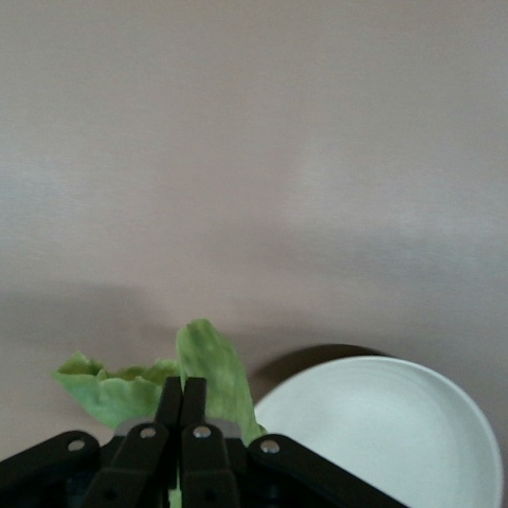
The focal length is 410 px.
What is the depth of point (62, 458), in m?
0.10
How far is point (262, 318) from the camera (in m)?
0.30
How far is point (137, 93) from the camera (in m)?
0.28
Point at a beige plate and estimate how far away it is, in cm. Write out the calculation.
Pixel: (387, 434)
Edges: (300, 373), (503, 482)
Size in the image = sqrt((503 - 300)^2 + (482 - 373)^2) = 230 px
Actual size: about 16.6 cm
Depth = focal length * actual size / size in the image = 410 * 16.6 / 230 = 29.6 cm
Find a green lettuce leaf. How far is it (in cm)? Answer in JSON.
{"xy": [212, 365], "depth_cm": 17.1}
